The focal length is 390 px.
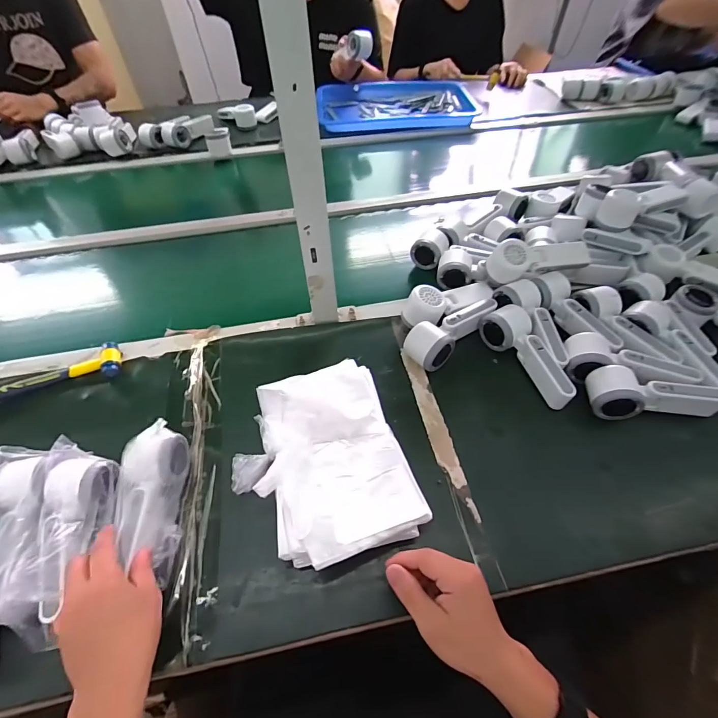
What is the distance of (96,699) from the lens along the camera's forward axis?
11.88 inches

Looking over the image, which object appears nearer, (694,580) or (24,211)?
(694,580)

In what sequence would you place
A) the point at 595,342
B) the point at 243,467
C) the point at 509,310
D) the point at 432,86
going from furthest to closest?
the point at 432,86
the point at 509,310
the point at 595,342
the point at 243,467

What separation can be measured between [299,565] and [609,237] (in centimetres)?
68.6

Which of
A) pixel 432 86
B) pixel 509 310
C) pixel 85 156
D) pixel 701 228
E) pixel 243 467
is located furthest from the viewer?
pixel 432 86

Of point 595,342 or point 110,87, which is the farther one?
point 110,87

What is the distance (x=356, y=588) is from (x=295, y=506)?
0.11 meters

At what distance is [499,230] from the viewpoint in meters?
0.71

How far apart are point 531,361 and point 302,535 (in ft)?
1.26

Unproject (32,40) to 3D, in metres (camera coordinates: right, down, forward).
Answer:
(-0.994, -0.970, 1.187)

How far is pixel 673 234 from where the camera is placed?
0.67m

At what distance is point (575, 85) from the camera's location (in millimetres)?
1173

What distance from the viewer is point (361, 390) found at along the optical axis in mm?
486

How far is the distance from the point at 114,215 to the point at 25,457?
153.6 centimetres

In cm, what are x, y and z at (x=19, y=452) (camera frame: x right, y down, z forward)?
(-38.8, 10.7, 44.6)

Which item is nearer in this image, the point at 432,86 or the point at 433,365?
the point at 433,365

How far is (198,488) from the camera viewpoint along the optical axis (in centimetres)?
46.9

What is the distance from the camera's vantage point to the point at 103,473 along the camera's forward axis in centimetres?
44.2

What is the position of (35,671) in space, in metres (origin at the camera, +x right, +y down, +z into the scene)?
(-0.311, 0.301, 0.375)

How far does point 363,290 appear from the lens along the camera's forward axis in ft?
2.57

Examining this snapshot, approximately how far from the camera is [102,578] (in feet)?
1.11

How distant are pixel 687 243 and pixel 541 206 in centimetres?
24.7

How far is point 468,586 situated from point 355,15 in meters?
1.70
